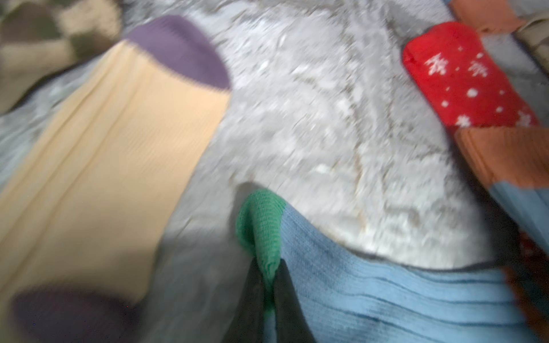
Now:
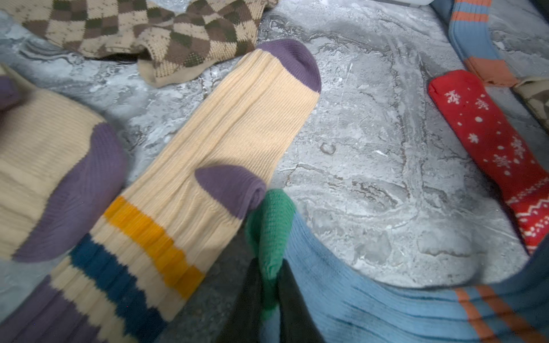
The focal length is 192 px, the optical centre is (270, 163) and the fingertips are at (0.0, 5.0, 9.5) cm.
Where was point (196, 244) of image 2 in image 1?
out of view
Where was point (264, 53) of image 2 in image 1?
[128, 46]
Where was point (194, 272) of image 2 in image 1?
out of view
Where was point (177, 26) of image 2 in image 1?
out of view
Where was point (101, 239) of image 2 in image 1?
out of view
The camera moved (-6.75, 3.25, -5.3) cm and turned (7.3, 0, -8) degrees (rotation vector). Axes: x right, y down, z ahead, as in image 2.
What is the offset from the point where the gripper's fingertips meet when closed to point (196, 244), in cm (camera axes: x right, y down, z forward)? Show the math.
Same point in image 1: out of view, so can't triangulate
Depth by eye: about 11.1 cm
Right of the camera: about -4.3 cm
Down from the camera: about 4.4 cm
Offset = (right, down, depth) - fingertips = (-4.3, 4.4, 11.1) - (0.0, 5.0, 9.5) = (-4.3, -0.6, 1.6) cm
Between the fingers? no
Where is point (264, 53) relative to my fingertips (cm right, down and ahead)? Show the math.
Same point in image 1: (128, 46)
Lens distortion: small
With the camera's turn undone = (128, 46) rotated by (-7.3, 0, 8) degrees = (153, 60)
Shift in x = 153 - 264 = -111 px
Pixels from centre = 153 - 270 = -117 px
Depth = (focal length * move right - pixels from centre * move ahead) / shift = (192 * (-6.75) - (-117) * (-5.3)) / (-111) = (-1296 - 620.1) / (-111) = -1916.1 / (-111) = 17.3 cm
Right of the camera: about -0.6 cm
Down from the camera: about -9.3 cm
Offset = (right, down, depth) - fingertips = (-0.6, -9.3, 17.3) - (0.0, 5.0, 9.5) = (-0.6, -14.3, 7.8) cm
Between the fingers? no
